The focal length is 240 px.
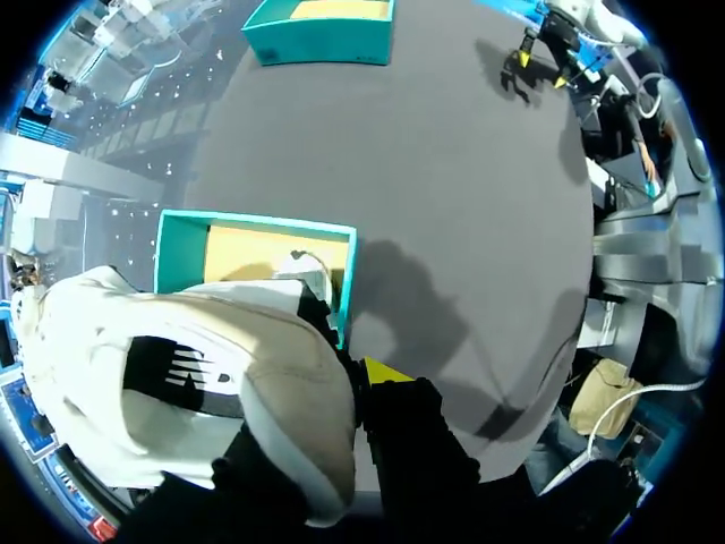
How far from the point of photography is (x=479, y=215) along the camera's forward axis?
1.306ft

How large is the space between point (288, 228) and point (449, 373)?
38.9 centimetres

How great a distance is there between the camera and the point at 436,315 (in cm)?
40.9

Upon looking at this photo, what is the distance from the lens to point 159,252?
0.892ft

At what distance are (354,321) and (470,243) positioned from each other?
0.835 feet

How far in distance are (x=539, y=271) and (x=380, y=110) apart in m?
0.466

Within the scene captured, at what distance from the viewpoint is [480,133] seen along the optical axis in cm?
38.9

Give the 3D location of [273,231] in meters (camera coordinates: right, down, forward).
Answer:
(-0.134, -0.065, 0.378)

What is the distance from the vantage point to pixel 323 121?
0.394 m

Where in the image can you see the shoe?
(170,375)

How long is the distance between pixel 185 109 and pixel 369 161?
1.677ft

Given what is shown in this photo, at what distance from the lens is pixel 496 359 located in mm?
410

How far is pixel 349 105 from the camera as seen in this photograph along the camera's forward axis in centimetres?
39.1

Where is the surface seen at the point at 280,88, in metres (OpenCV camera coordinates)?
(-0.160, -0.394, 0.390)

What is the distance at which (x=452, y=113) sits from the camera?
388 mm
